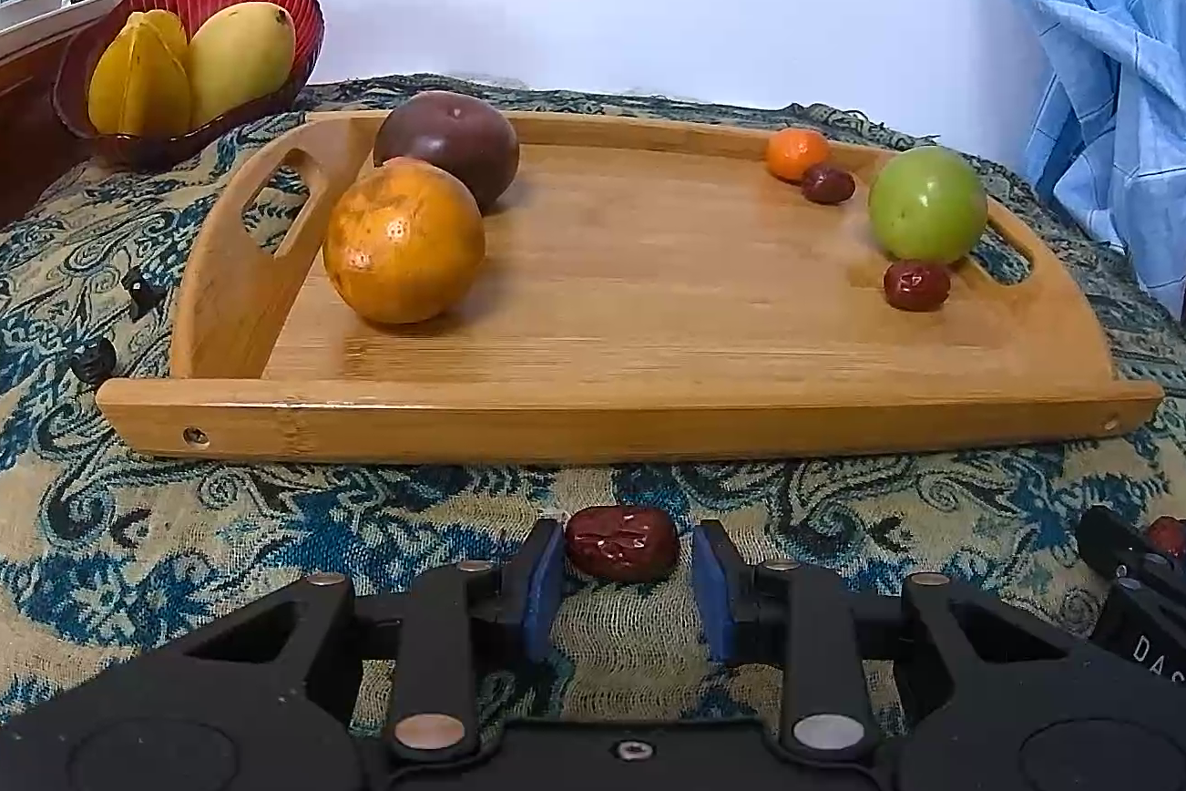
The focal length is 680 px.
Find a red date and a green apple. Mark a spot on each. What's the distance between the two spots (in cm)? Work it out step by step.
Red date: pixel (614, 542), depth ≈ 15.3 cm
Green apple: pixel (927, 200), depth ≈ 28.1 cm
Gap across the image ≈ 18.0 cm
Depth gap = 28.1 - 15.3 = 12.8 cm
Straight-line distance = √(gap across the image² + depth gap²) = √(18.0² + 12.8²) = 22.1 cm
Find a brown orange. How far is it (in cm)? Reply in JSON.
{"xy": [406, 233], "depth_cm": 19.2}
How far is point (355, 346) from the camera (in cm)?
20.9
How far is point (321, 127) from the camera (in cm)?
30.4
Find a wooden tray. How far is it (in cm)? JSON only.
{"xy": [664, 299], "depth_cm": 25.3}
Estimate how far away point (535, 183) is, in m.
0.325
